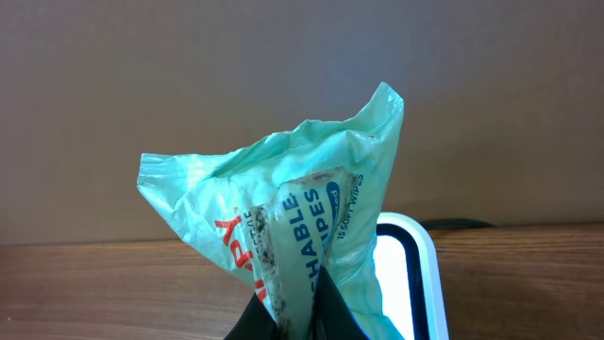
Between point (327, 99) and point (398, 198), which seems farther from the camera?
point (398, 198)

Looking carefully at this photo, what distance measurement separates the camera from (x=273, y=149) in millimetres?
89

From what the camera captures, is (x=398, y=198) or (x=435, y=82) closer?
(x=435, y=82)

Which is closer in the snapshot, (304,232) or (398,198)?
(304,232)

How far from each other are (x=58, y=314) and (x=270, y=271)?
17.16 inches

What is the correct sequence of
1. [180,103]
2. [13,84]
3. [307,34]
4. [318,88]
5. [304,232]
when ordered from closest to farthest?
[304,232] → [307,34] → [318,88] → [180,103] → [13,84]

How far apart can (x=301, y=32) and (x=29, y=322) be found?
480 millimetres

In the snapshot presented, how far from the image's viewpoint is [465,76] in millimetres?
148

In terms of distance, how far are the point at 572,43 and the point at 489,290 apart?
0.156 metres

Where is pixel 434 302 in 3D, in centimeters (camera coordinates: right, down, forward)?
(6.2, 6.2, 14.0)

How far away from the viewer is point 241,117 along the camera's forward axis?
202 millimetres

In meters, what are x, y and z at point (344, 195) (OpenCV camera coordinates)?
(0.013, 0.007, 0.086)

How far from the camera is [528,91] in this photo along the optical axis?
147 millimetres

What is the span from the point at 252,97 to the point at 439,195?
0.478 ft

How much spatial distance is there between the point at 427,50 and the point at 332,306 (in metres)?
0.127

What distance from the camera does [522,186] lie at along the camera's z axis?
19.4 centimetres

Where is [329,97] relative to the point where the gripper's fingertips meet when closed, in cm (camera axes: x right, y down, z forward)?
(1.8, -7.6, 8.1)

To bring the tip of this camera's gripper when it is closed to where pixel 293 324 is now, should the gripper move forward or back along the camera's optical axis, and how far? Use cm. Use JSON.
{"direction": "back", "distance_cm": 2.4}

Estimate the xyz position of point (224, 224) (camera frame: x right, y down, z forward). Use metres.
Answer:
(-0.020, 0.015, 0.083)

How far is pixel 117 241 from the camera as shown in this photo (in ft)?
1.395

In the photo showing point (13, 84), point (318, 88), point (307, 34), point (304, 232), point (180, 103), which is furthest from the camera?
point (13, 84)

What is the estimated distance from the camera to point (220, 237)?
0.084m

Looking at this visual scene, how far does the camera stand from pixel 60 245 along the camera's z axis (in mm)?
483

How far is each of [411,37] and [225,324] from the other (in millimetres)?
262

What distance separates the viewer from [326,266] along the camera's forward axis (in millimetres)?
88

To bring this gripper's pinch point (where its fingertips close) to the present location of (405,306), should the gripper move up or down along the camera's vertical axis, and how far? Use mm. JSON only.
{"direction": "down", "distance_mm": 31}

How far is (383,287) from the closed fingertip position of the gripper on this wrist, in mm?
79
